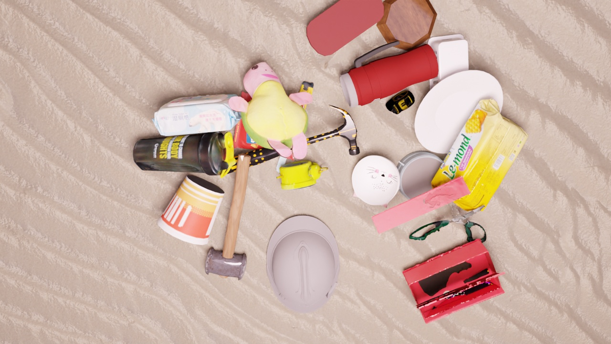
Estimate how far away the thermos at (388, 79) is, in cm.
95.1
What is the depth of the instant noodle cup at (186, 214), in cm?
100.0
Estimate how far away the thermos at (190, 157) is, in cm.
95.6
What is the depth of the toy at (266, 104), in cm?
90.9
